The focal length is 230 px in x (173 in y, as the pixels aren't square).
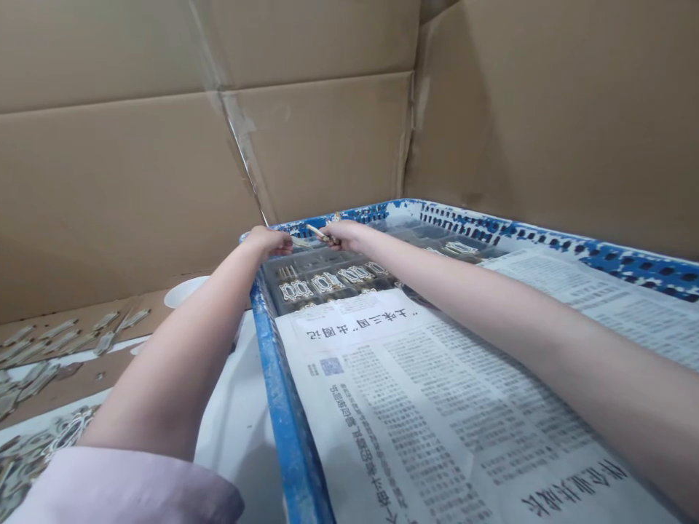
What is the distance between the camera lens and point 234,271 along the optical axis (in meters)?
0.227

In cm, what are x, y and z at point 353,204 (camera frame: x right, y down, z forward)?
(0.4, -18.6, 56.4)

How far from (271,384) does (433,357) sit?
14.6cm

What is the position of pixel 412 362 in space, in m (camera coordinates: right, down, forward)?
(0.053, 0.119, 0.222)

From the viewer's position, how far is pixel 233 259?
0.784ft

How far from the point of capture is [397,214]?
1.949ft

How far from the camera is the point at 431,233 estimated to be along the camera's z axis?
540 mm

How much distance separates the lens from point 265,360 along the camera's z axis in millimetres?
180

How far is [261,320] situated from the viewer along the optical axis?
22.1cm

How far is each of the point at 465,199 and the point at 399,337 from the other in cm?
38.2

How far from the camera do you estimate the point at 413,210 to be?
0.581 metres

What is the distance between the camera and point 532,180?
37.4 centimetres

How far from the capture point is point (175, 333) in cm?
14.9

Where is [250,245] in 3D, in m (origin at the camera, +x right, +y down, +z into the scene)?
(-0.123, -0.028, 0.265)

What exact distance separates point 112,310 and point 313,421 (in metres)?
0.557

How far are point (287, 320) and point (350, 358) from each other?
0.267ft
